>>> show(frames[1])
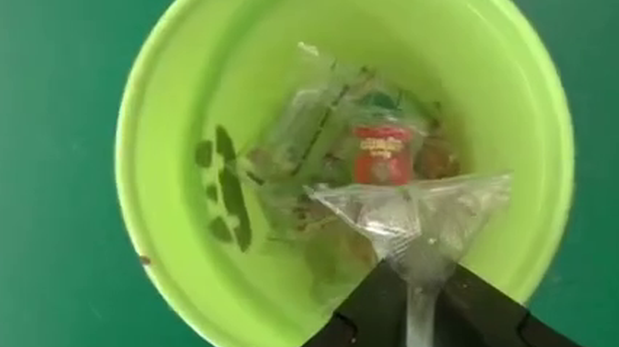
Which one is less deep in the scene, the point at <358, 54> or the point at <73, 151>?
the point at <358, 54>
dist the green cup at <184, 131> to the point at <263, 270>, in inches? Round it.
3 in
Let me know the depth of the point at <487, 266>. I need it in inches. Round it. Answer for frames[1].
7 in
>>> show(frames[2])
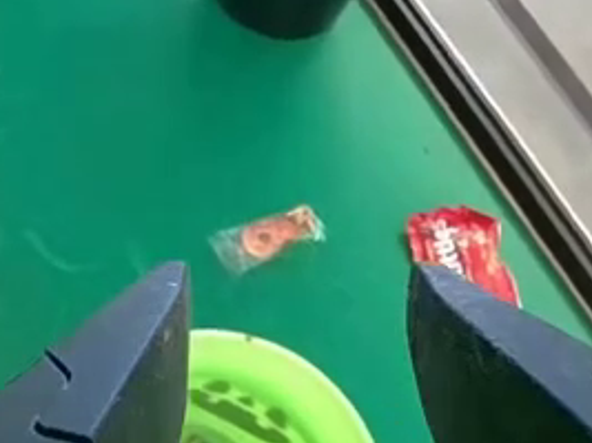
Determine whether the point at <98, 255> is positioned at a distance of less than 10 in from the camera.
no
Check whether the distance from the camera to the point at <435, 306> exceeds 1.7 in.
yes
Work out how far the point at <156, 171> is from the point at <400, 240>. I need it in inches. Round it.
7 in
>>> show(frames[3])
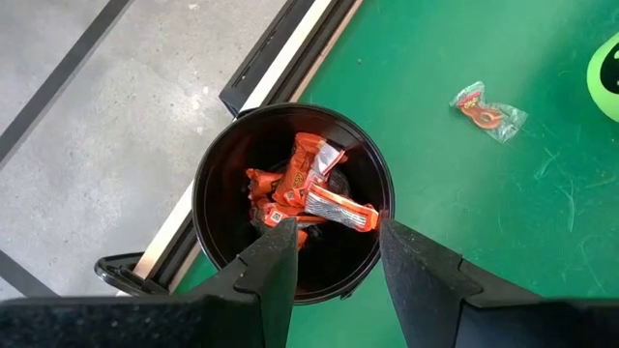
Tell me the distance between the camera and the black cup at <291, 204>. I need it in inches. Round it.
11 in
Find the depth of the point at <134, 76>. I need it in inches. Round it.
49 in
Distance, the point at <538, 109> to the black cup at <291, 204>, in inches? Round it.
12 in
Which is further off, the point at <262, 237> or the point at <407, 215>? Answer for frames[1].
the point at <262, 237>
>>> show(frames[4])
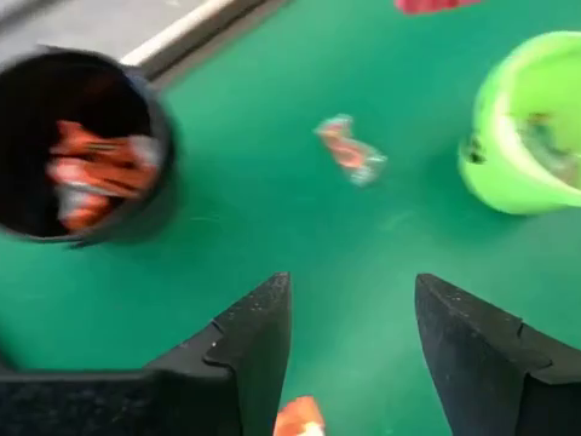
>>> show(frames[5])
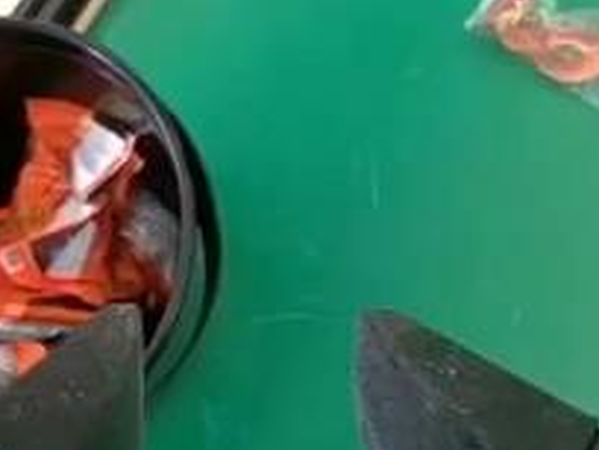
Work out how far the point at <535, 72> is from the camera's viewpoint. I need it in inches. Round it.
16 in
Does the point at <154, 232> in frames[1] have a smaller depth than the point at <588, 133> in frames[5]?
yes
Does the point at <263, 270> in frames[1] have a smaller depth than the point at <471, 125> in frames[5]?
yes
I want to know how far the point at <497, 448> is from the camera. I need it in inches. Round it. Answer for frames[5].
3 in
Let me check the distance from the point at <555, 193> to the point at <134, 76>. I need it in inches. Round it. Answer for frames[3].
55 in
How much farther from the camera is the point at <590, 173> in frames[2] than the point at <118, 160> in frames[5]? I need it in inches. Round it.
55 in
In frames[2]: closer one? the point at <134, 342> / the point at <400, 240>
the point at <134, 342>
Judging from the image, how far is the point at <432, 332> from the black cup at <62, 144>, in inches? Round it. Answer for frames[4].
15 in
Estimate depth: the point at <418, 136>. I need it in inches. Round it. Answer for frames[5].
16 in
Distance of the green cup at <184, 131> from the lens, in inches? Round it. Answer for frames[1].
8 in
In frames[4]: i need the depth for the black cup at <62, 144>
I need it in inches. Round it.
15 in
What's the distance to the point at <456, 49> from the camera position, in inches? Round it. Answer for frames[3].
14 in
